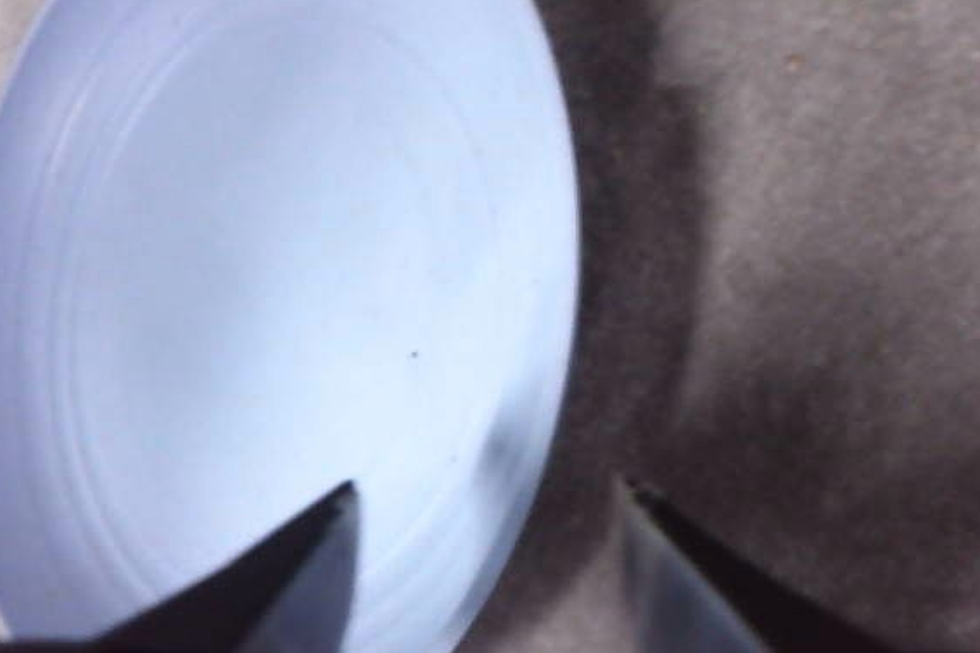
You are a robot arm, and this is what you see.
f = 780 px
Prompt: What move in the plane at right angles to the fingers makes the tool tip face the plate at 270,249 head-on?
Options: right by 55 mm; down by 28 mm | left by 55 mm; up by 28 mm | right by 55 mm; up by 28 mm | left by 55 mm; down by 28 mm
Response: left by 55 mm; up by 28 mm

Prompt: How much approach distance remains between the fingertips and the plate at 270,249?
Options: 16 mm | 67 mm | 26 mm | 41 mm
Response: 67 mm

